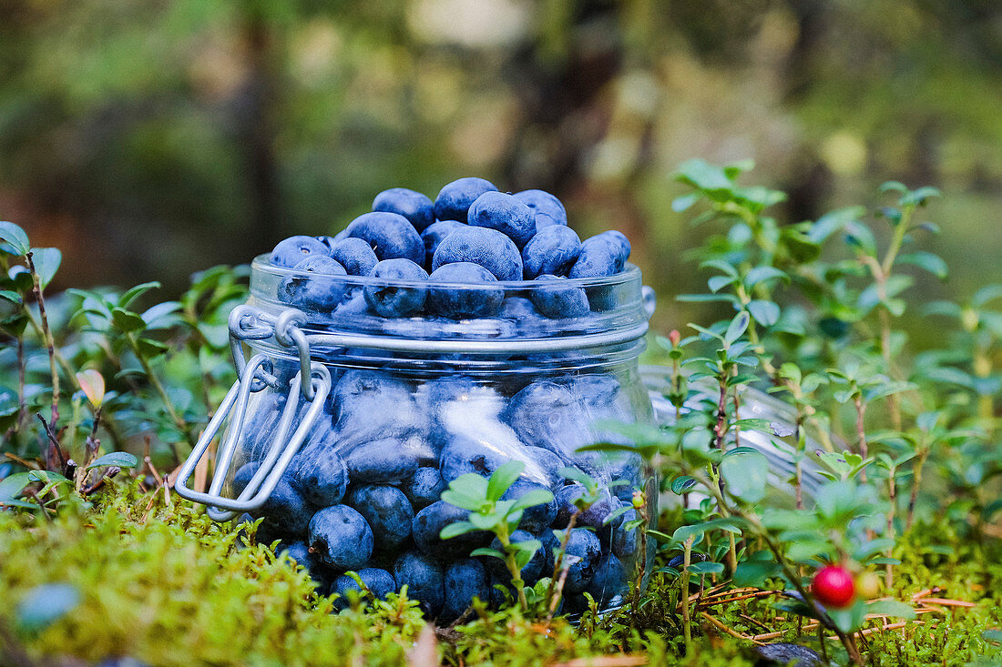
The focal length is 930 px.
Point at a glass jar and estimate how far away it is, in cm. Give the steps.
Location: (437, 428)
Edges: (212, 419), (649, 419)
Size in pixels = 649 − 212 = 437 px
Physical size ≈ 10.2 cm
Distance = focal length × physical size / size in pixels = 930 × 10.2 / 437 = 21.7 cm
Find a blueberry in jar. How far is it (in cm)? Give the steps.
Location: (481, 251)
Edges: (439, 243), (521, 259)
Size in pixels = √((521 − 439)² + (259 − 243)²) = 84 px
Physical size ≈ 2.0 cm
Distance = focal length × physical size / size in pixels = 930 × 2.0 / 84 = 22.1 cm
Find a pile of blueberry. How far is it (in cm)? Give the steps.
Location: (449, 412)
Edges: (434, 617), (464, 178)
Size in pixels = √((464 − 434)² + (617 − 178)²) = 440 px
Physical size ≈ 10.2 cm
Distance = focal length × physical size / size in pixels = 930 × 10.2 / 440 = 21.6 cm
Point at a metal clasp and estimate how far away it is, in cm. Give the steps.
Location: (234, 433)
Edges: (204, 503), (314, 365)
Size in pixels = √((314 − 204)² + (503 − 365)²) = 176 px
Physical size ≈ 4.0 cm
Distance = focal length × physical size / size in pixels = 930 × 4.0 / 176 = 21.1 cm
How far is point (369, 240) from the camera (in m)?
0.233
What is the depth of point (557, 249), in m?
0.229
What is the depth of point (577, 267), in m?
0.233
